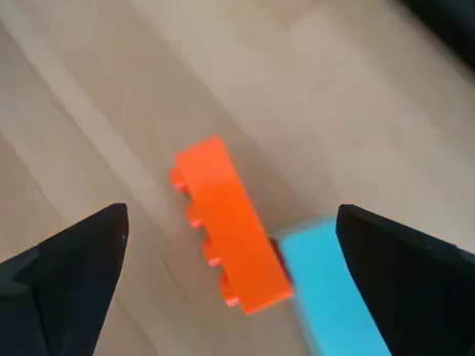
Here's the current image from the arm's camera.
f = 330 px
**In the camera image, which one lacks the other on its left side: the orange brick located at column 227, row 238 or the mint block located at column 326, row 284?**
The orange brick.

**Pulling the mint block located at column 326, row 284 to centre it in the picture: is the trailing edge its left or right side?**
Right.

